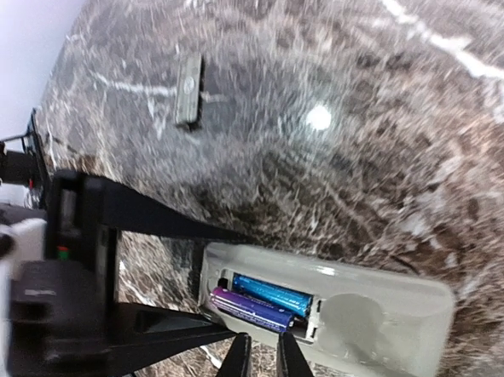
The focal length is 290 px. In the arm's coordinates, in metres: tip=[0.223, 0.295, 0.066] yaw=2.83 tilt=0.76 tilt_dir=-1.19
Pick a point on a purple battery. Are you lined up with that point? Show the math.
Purple battery: at (246, 308)
Spot straight below the gripper: (305, 318)
Error right in the image ≈ -0.030 m
Error up in the image ≈ 0.002 m
Image right, in the arm's axes = (cos(yaw), sin(yaw)) = (cos(2.83), sin(2.83)) = (-0.952, 0.307)
Image up, in the arm's axes = (-sin(yaw), cos(yaw)) = (-0.307, -0.952)
Move = error right × image right + error up × image up = -0.030 × (-0.952, 0.307) + 0.002 × (-0.307, -0.952) = (0.028, -0.011) m
Goal = tip + move = (0.223, 0.295) + (0.028, -0.011) = (0.251, 0.284) m
Length of the move = √(0.028² + (-0.011)²) = 0.030 m
Lined up (within 0.02 m)? 0.030 ≥ 0.02, so no
